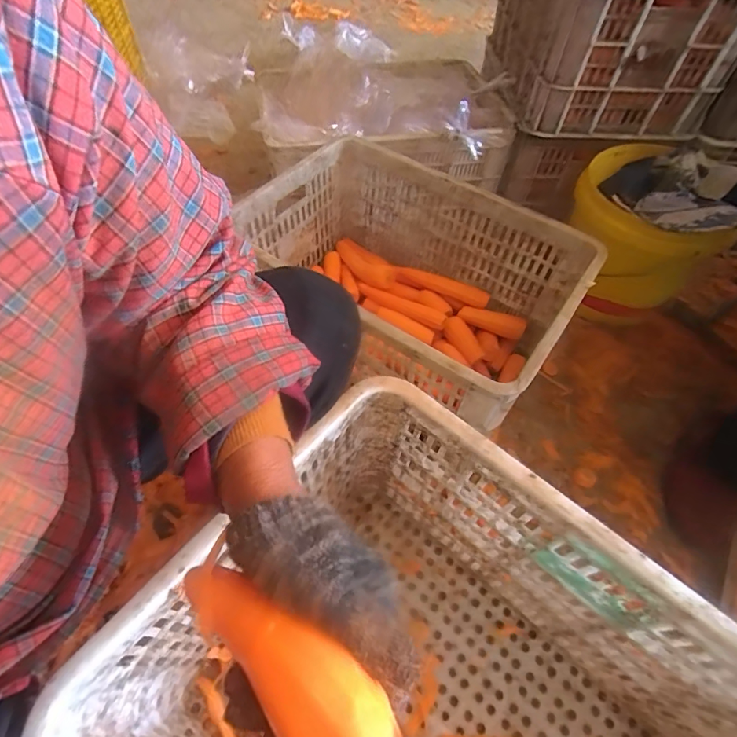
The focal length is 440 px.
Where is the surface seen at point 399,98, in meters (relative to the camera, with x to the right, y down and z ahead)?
(0.064, -0.558, 0.883)

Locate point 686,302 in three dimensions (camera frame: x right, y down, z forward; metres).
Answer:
(0.658, -0.140, 0.916)

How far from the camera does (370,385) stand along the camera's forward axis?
1.540 feet

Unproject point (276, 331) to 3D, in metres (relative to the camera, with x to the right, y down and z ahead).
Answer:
(-0.065, -0.026, 0.305)

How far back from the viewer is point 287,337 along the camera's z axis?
0.308 m

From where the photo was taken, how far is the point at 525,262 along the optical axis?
0.739 metres

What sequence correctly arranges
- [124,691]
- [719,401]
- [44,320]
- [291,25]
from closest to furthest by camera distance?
1. [44,320]
2. [124,691]
3. [719,401]
4. [291,25]

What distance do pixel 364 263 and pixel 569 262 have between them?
0.372m

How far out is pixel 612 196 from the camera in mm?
705

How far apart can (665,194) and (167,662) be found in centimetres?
89.4

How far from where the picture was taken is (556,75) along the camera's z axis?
27.66 inches

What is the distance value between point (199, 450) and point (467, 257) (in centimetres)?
66.9

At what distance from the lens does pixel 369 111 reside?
812mm

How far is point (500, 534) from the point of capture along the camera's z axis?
0.522 m

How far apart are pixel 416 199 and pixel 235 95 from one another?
1.054m

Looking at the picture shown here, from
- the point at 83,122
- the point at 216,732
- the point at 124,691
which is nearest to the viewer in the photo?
the point at 83,122

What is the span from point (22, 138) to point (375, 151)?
2.324ft

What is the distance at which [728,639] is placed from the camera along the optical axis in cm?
36.3

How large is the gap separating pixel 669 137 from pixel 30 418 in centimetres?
102.8

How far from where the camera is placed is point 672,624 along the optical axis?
396 mm

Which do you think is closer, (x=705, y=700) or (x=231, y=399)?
(x=231, y=399)

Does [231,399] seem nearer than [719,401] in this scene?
Yes

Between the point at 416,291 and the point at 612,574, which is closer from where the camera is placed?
the point at 612,574
